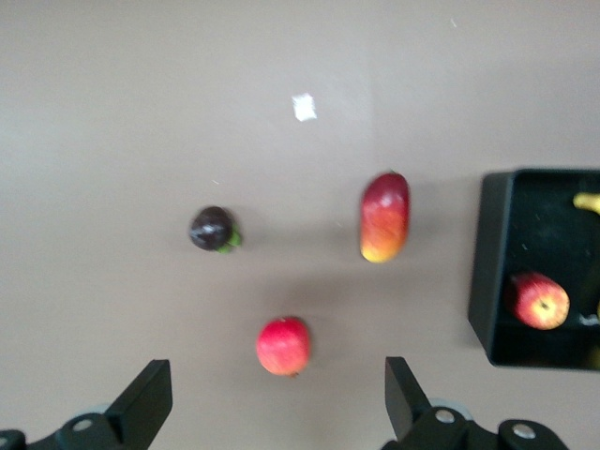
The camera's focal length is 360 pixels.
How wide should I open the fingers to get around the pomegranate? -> 7.9 centimetres
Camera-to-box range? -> 46.0 centimetres
